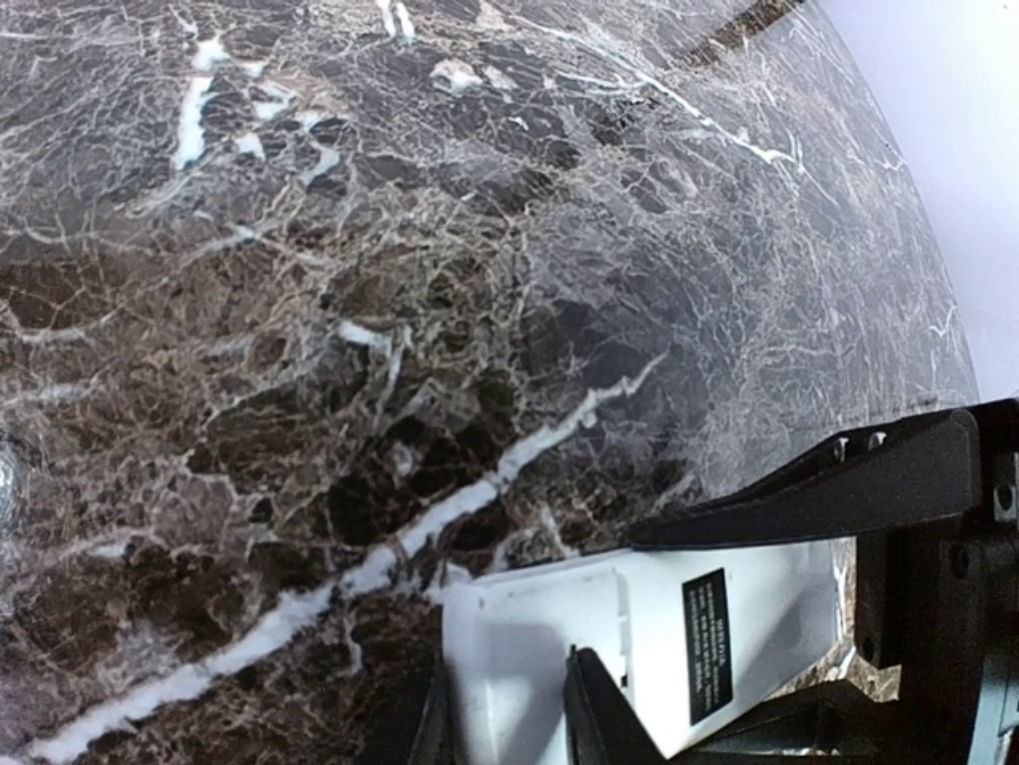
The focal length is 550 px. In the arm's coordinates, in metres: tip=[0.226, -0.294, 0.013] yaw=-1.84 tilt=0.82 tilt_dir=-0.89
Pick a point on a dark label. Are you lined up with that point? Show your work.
Dark label: pixel (709, 660)
Where the gripper would land if lowered straight down: (509, 674)
Error right in the picture ≈ 0.055 m
Error up in the picture ≈ -0.009 m, after correcting for the viewing angle (in raw pixels, the point is above the landing spot)
Picture right, in the arm's axes = (cos(yaw), sin(yaw)) = (cos(-1.84), sin(-1.84)) = (-0.266, -0.964)
Picture up, in the arm's axes = (-sin(yaw), cos(yaw)) = (0.964, -0.266)
Move = error right * picture right + error up * picture up = 0.055 * (-0.266, -0.964) + (-0.009) * (0.964, -0.266) = (-0.023, -0.051) m
Target = tip + move = (0.226, -0.294) + (-0.023, -0.051) = (0.203, -0.345) m
Distance to move = sqrt((-0.023)^2 + (-0.051)^2) = 0.056 m
Lined up (within 0.02 m)? 0.056 >= 0.02, so no
